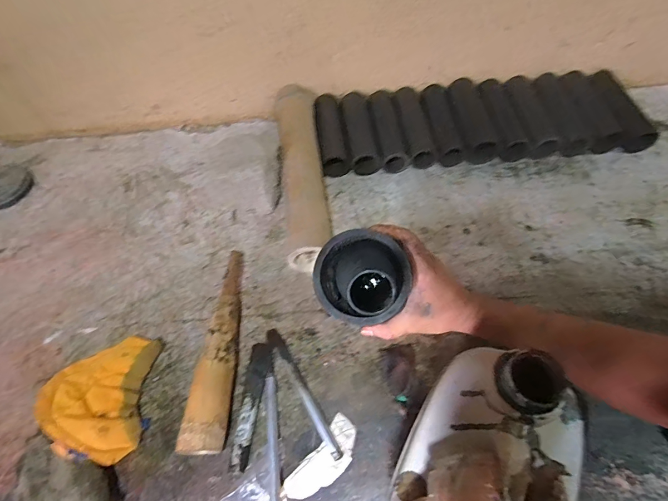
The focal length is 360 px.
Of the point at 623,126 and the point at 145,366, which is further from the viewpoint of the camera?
the point at 623,126

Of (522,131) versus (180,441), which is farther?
(522,131)

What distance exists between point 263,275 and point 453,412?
0.395m

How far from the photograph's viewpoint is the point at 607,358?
1.082 feet

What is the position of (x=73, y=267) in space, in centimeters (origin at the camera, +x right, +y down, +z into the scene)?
(-43.1, 3.0, 62.0)

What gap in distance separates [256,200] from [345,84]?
1.016 feet

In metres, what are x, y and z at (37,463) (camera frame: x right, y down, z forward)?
(-0.353, 0.255, 0.438)

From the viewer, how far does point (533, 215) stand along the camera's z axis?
0.592 m

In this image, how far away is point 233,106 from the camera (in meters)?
0.763

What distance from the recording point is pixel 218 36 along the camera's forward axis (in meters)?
0.655

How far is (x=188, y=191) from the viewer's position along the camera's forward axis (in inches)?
27.40

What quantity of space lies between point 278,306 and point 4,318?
42.3 centimetres

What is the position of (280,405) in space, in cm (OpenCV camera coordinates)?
(-6.8, 20.1, 46.0)

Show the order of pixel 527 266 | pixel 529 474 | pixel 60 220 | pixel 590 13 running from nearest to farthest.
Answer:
pixel 529 474
pixel 527 266
pixel 590 13
pixel 60 220

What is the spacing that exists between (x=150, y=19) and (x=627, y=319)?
0.899 meters

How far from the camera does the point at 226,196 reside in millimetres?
623

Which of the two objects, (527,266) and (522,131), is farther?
(522,131)

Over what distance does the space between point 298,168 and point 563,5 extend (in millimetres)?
516

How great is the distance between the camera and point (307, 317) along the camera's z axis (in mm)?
528

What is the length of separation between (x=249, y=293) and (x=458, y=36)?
582 mm

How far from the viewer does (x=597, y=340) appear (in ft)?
1.098

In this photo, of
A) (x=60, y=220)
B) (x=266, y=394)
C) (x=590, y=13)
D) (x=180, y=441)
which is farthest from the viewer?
(x=60, y=220)

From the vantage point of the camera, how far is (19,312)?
0.581 metres
